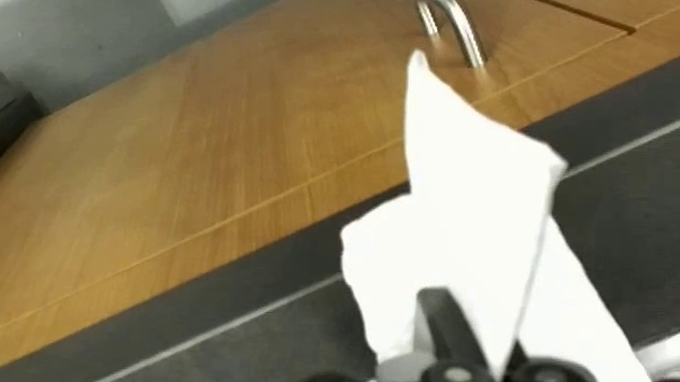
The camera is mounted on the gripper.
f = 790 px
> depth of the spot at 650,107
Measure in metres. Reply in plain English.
The spot at 650,107 lies at roughly 0.203 m from the camera.
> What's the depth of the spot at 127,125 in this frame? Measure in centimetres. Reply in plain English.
Measured from the camera, the spot at 127,125 is 65.5 cm away.
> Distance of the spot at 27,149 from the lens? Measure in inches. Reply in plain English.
The camera sees the spot at 27,149 at a depth of 30.2 in.
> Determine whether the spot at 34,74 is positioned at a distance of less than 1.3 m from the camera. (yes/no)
Yes.
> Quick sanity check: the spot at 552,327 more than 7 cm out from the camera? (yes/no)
Yes.
